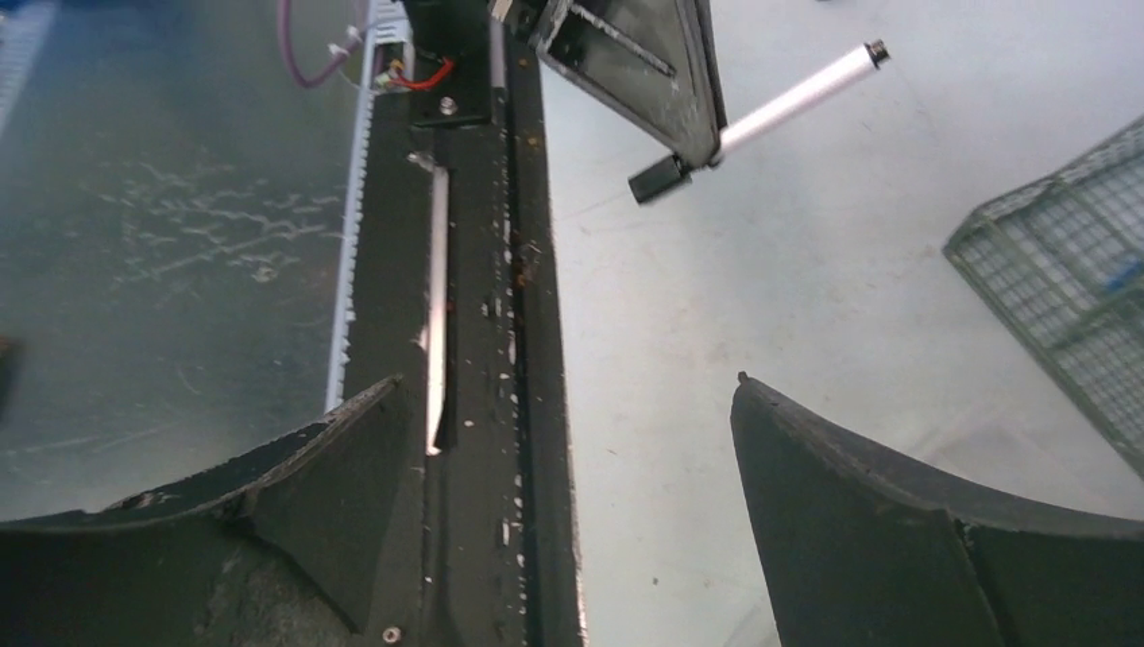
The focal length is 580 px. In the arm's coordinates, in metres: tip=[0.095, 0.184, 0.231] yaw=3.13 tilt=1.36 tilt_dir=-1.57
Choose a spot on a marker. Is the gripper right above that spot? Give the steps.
Marker: at (797, 101)
Spot straight below the gripper: (601, 517)
Offset right in the picture: about 0.081 m
Offset up in the picture: about 0.110 m
Picture right, in the arm's axes = (cos(yaw), sin(yaw)) = (cos(3.13), sin(3.13)) = (-1.000, 0.012)
Picture up, in the arm's axes = (-sin(yaw), cos(yaw)) = (-0.012, -1.000)
Move = offset right * picture right + offset up * picture up = 0.081 * (-1.000, 0.012) + 0.110 * (-0.012, -1.000) = (-0.082, -0.109) m
Goal = tip + move = (0.095, 0.184) + (-0.082, -0.109) = (0.013, 0.075) m
Length of the move = sqrt((-0.082)^2 + (-0.109)^2) = 0.136 m
Lined up (within 0.02 m)? 0.136 >= 0.02, so no
